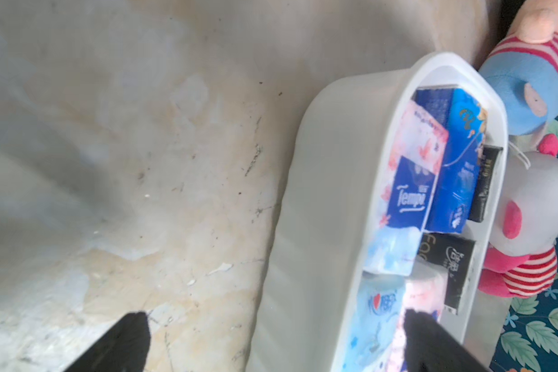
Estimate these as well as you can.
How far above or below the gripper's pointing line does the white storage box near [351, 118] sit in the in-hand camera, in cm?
4.2 up
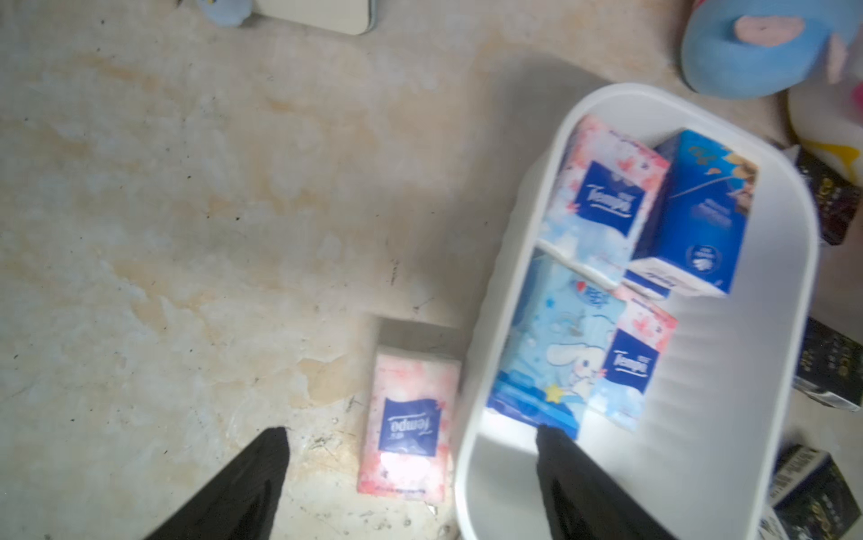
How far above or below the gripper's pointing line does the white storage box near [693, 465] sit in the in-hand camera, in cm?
9.5 down
